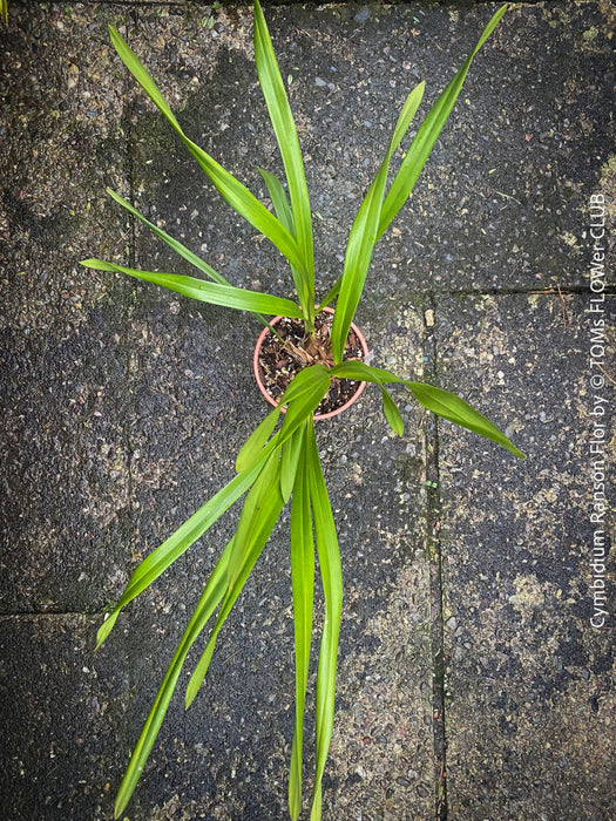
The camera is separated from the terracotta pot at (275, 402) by 114.2 cm.
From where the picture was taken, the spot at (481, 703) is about 116.7 cm away.
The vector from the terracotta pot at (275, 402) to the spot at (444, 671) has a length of 38.2 cm.
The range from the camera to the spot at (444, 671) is 117.0 cm.
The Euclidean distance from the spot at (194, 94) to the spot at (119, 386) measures 37.3 cm.
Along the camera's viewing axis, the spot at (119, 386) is 119.0 cm out.
